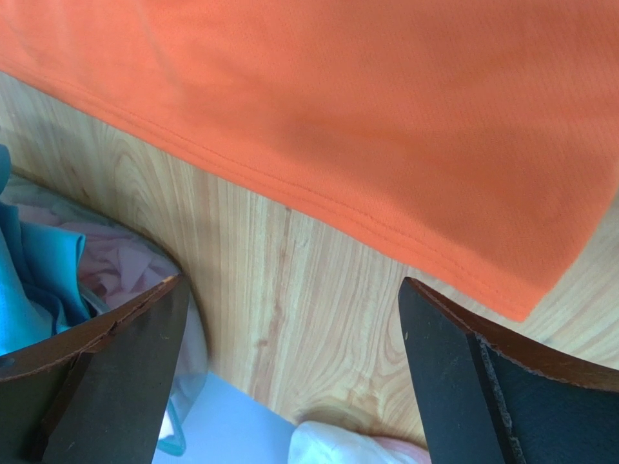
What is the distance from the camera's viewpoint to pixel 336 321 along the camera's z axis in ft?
0.886

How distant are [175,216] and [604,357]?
0.258m

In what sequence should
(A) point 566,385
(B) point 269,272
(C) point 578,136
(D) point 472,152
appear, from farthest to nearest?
(B) point 269,272 → (D) point 472,152 → (C) point 578,136 → (A) point 566,385

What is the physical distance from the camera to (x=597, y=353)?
18.8 cm

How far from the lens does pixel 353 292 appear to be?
0.246m

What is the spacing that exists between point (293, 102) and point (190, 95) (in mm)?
63

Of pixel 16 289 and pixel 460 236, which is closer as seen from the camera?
pixel 460 236

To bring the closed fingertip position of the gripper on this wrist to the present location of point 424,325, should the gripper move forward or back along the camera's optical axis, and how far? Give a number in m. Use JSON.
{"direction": "back", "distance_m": 0.028}

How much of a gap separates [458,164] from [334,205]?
0.061m

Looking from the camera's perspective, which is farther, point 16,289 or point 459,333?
point 16,289

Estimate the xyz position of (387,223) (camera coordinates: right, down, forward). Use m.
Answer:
(0.035, -0.004, 0.191)

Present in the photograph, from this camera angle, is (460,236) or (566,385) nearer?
(566,385)

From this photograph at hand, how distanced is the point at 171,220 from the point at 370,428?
22.3cm

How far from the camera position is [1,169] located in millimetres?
236

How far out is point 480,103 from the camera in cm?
14.7

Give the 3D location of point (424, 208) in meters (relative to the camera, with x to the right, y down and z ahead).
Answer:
(0.048, -0.010, 0.178)

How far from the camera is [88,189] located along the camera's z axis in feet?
1.093

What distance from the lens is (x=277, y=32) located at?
17.0cm

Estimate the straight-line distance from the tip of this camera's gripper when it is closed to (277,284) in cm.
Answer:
13.3

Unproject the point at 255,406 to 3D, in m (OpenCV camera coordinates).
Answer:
(-0.058, 0.184, 0.436)

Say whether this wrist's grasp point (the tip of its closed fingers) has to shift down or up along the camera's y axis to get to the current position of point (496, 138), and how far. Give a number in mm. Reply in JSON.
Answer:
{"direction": "up", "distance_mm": 54}

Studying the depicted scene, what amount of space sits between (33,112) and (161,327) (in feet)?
0.906

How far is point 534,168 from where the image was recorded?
0.489ft

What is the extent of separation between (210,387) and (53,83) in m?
0.323

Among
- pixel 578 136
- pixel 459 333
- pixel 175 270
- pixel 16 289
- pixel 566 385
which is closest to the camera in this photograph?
pixel 566 385

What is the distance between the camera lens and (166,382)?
0.400 ft

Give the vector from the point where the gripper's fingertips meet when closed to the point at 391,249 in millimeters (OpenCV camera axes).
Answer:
(43, -12, 47)
